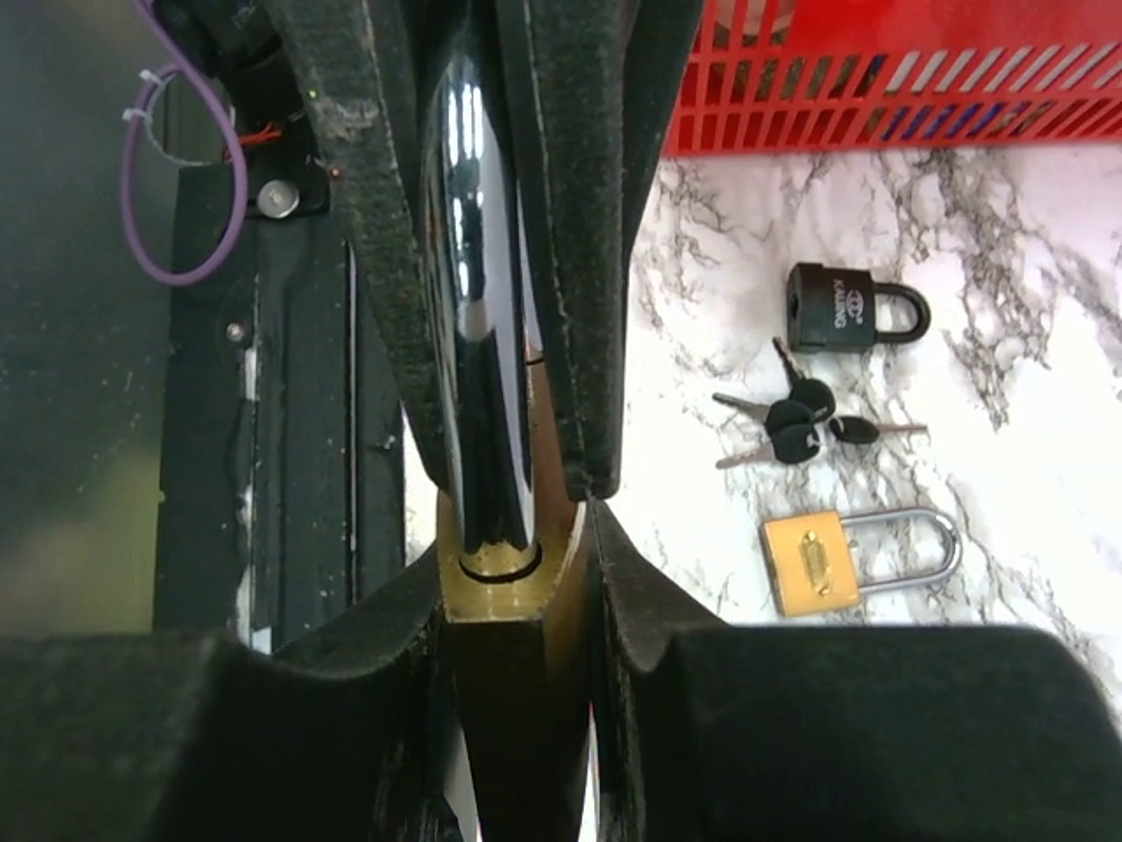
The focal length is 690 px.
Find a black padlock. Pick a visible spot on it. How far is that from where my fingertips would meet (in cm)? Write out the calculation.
Where the fingertips would meet: pixel (537, 516), depth ~ 14.9 cm
Black padlock: pixel (831, 302), depth ~ 42.7 cm
Ahead = object depth - fingertip depth = 42.7 - 14.9 = 27.8 cm
Right of the fingertips ~ 17.2 cm
Down from the fingertips ~ -9.6 cm
Total distance = sqrt(ahead**2 + right**2 + down**2) = sqrt(27.8**2 + 17.2**2 + (-9.6)**2) = 34.1 cm
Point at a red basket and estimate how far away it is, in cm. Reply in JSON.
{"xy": [816, 74], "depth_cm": 39.2}
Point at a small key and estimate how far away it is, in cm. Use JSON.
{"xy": [851, 428], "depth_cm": 42.2}
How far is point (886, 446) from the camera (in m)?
0.431
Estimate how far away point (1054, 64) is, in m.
0.381
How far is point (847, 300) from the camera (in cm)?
42.7
